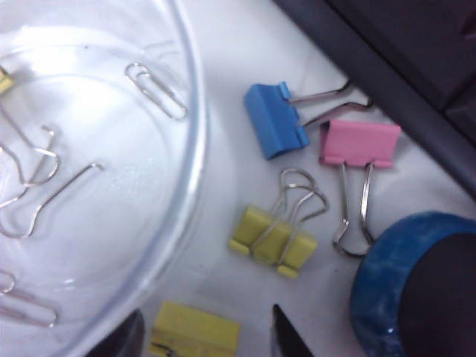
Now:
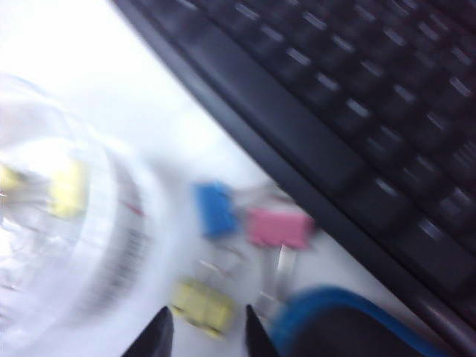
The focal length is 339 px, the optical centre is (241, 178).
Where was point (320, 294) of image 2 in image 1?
[438, 221]
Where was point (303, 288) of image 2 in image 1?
[386, 216]
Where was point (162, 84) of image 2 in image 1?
out of view
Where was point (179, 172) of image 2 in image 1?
[223, 70]
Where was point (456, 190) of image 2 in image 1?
out of view
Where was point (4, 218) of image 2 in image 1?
out of view
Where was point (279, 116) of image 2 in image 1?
out of view
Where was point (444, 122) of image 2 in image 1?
out of view
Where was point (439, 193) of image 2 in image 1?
out of view
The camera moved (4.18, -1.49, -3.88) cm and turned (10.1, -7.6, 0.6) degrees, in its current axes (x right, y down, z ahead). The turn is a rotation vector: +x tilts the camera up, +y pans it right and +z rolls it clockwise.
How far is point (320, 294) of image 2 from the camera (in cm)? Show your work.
Match in image 1: (438, 221)
Lens distortion: small
With the camera's turn undone = (438, 221) rotated by (-10.1, 7.6, -0.6) degrees = (515, 289)
Disparity in x = 515 - 320 = 195 px
Pixels from centre = 515 - 241 = 274 px
Depth = (focal length * move right - pixels from centre * move ahead) / disparity = (339 * 4.18 - 274 * (-3.88)) / 195 = (1417.02 - (-1063.12)) / 195 = 2480.14 / 195 = 12.7 cm
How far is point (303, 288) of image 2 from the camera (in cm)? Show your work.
Match in image 1: (386, 216)
Lens distortion: small
With the camera's turn undone = (386, 216) rotated by (-10.1, 7.6, -0.6) degrees = (450, 282)
Disparity in x = 450 - 303 = 147 px
Pixels from centre = 450 - 241 = 209 px
Depth = (focal length * move right - pixels from centre * move ahead) / disparity = (339 * 4.18 - 209 * (-3.88)) / 147 = (1417.02 - (-810.92)) / 147 = 2227.94 / 147 = 15.2 cm
